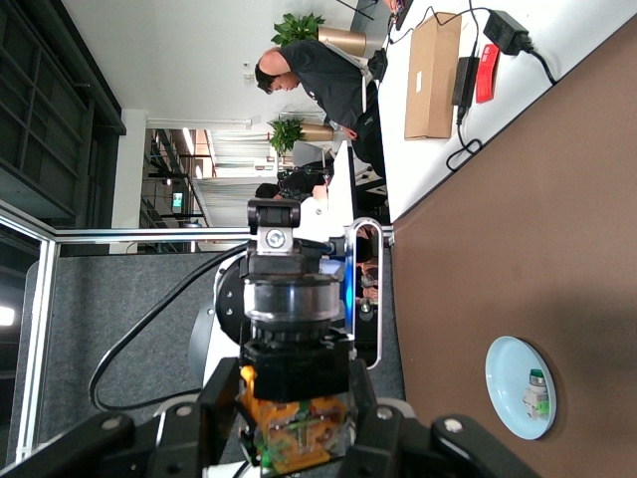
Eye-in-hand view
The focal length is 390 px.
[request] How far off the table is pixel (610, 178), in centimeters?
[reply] 0.0
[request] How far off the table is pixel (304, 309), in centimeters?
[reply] 47.9
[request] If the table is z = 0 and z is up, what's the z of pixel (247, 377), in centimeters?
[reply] 50.0
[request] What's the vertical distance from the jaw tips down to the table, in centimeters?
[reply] 48.1
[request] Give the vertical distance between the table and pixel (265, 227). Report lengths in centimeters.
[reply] 49.2
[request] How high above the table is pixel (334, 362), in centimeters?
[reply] 46.8
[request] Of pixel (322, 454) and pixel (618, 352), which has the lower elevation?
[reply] pixel (618, 352)
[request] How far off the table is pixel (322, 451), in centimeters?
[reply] 47.4
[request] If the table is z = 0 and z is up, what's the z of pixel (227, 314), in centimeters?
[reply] 51.8
